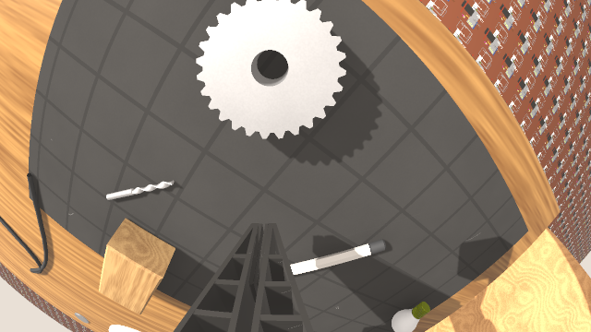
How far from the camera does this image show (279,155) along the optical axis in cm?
12.0

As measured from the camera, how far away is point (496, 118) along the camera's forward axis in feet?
0.366

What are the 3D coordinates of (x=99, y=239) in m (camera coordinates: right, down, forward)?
(-0.146, 0.055, 0.148)

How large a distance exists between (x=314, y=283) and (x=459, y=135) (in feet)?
0.432

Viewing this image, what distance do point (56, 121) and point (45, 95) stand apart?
0.059 ft

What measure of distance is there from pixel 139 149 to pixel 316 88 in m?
0.093

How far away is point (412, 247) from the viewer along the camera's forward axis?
153mm

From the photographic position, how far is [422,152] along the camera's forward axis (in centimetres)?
12.0

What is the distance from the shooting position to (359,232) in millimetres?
144

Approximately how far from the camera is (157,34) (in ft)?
0.297

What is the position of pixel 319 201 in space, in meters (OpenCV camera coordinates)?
(0.013, 0.018, 0.132)

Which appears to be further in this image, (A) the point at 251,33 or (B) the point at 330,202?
(B) the point at 330,202

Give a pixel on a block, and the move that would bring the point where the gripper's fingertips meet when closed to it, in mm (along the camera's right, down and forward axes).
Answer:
(134,266), offset (-78, 26, 8)

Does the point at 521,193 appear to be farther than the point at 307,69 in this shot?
Yes

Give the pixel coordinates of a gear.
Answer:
[265, 97]

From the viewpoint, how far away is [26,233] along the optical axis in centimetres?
15.3

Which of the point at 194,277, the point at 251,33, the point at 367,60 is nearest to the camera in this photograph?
the point at 251,33

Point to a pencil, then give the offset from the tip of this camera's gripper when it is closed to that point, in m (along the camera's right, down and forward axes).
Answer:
(339, 257), offset (0.039, 0.024, 0.034)

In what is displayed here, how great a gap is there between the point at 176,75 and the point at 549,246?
63.2 centimetres

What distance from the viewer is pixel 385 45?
96 millimetres

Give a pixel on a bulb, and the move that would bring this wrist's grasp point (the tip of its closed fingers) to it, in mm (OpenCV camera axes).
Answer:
(409, 317), offset (109, 97, 64)
